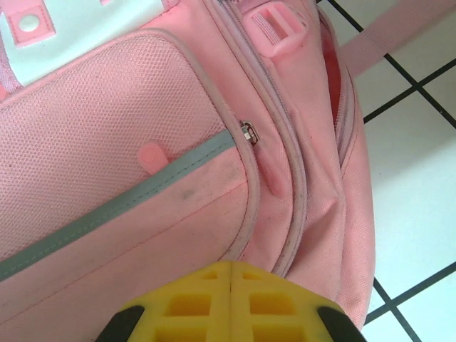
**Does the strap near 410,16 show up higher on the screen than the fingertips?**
yes

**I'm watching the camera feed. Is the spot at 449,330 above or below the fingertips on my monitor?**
below

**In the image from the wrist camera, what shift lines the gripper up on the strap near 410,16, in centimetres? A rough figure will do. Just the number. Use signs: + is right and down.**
13, -8

